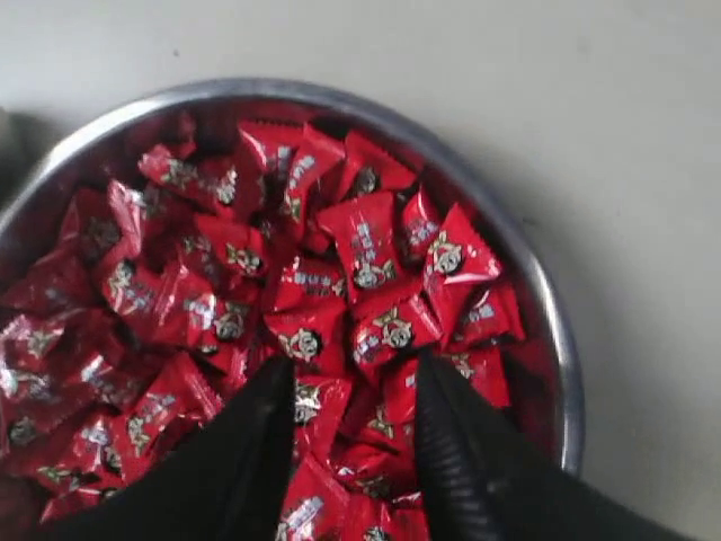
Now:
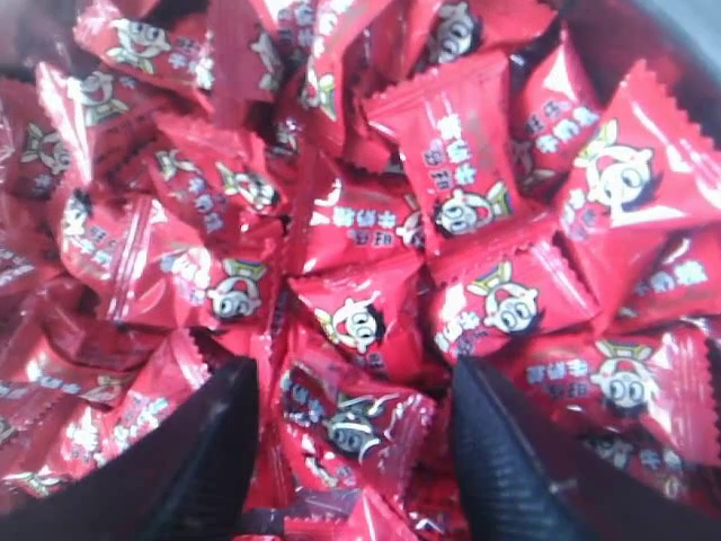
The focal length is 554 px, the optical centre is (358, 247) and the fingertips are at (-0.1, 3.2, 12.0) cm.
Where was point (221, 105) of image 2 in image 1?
[235, 211]
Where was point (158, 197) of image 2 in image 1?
[183, 264]
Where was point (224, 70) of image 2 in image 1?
[241, 193]
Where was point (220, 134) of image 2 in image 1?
[234, 227]
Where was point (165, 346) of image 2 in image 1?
[172, 362]
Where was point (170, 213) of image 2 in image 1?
[192, 273]
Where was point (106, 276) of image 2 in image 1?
[142, 313]
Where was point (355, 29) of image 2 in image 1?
[314, 176]
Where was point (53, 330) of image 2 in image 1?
[103, 347]
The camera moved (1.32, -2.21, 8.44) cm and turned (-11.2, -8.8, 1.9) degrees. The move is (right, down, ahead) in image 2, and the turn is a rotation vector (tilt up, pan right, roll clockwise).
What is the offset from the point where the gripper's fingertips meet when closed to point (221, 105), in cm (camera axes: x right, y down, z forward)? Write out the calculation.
In image 1: (235, 211)
Lens distortion: small
Corrected for the turn = (235, 211) rotated by (11.2, 8.8, -1.9) degrees = (317, 104)
Shift in x = 317 - 221 = 96 px
Pixels from centre = 317 - 358 = -41 px
Depth = (focal length * move right - pixels from centre * move ahead) / shift = (554 * 1.32 - (-41) * 8.44) / 96 = (731.28 - (-346.04)) / 96 = 1077.32 / 96 = 11.2 cm
Right of the camera = (x - centre x) * depth / focal length = (221 - 358) * 11.2 / 554 = -2.8 cm
Down from the camera = (y - centre y) * depth / focal length = (105 - 247) * 11.2 / 554 = -2.9 cm
From the fingertips = (right, down, depth) - fingertips = (-2.8, -2.9, 11.2) - (-0.1, 3.2, 12.0) = (-2.7, -6.1, -0.8) cm
Would the fingertips close on that exact spot? no
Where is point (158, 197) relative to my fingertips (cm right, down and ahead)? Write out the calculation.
In image 1: (183, 264)
Lens distortion: small
Corrected for the turn = (183, 264) rotated by (11.2, 8.8, -1.9) degrees = (270, 160)
Shift in x = 270 - 158 = 112 px
Pixels from centre = 270 - 358 = -88 px
Depth = (focal length * move right - pixels from centre * move ahead) / shift = (554 * 1.32 - (-88) * 8.44) / 112 = (731.28 - (-742.72)) / 112 = 1474 / 112 = 13.2 cm
Right of the camera = (x - centre x) * depth / focal length = (158 - 358) * 13.2 / 554 = -4.8 cm
Down from the camera = (y - centre y) * depth / focal length = (197 - 247) * 13.2 / 554 = -1.2 cm
From the fingertips = (right, down, depth) - fingertips = (-4.8, -1.2, 13.2) - (-0.1, 3.2, 12.0) = (-4.7, -4.4, 1.2) cm
Would the fingertips close on that exact spot? no
